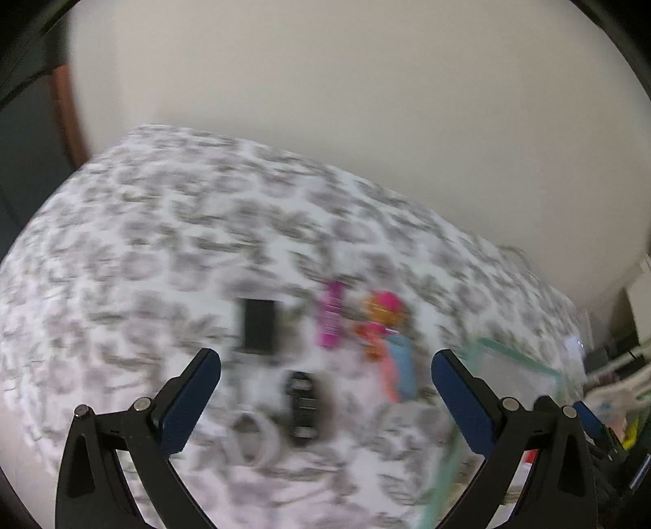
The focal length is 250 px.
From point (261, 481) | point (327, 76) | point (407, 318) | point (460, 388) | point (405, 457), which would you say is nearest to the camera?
point (460, 388)

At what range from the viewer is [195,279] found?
0.897 ft

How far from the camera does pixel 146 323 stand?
9.09 inches

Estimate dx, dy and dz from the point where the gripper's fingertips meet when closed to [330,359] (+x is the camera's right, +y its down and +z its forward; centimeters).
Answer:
(0.7, 4.9, 12.5)

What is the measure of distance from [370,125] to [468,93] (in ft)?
0.615

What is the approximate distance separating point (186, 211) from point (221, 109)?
0.301 metres

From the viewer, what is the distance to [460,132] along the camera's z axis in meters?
0.325

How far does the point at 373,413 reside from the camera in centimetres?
23.2

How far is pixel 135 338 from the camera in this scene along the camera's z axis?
21.8 centimetres

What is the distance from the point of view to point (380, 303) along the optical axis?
10.42 inches

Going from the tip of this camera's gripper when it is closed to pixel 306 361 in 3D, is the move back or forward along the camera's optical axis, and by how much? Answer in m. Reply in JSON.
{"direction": "forward", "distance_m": 0.120}

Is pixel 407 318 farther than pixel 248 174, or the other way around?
pixel 248 174

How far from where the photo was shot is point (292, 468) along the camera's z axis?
189mm

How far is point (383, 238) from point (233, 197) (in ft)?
0.778

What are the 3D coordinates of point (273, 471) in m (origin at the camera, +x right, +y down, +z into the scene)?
(-0.049, 0.182, 0.183)

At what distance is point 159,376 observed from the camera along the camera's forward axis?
8.13 inches

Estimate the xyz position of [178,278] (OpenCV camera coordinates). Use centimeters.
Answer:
(-17.8, -0.2, 27.0)

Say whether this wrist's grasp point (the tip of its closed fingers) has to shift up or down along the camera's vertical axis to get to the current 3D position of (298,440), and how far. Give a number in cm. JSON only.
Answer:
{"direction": "down", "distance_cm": 10.5}

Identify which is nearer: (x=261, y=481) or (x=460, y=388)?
(x=460, y=388)

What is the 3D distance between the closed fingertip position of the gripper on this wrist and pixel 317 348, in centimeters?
13.5

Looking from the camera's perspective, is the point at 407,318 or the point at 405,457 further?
the point at 407,318

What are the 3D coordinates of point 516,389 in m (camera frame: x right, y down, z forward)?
(0.284, 0.162, 0.263)

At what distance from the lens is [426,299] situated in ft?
1.047

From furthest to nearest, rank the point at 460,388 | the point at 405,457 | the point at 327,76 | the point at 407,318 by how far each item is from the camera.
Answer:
the point at 327,76, the point at 407,318, the point at 405,457, the point at 460,388

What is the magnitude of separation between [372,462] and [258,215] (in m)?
0.345

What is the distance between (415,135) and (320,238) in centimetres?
25.5
